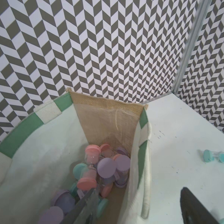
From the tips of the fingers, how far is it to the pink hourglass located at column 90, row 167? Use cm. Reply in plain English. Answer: The pink hourglass located at column 90, row 167 sits 26.3cm from the gripper's fingertips.
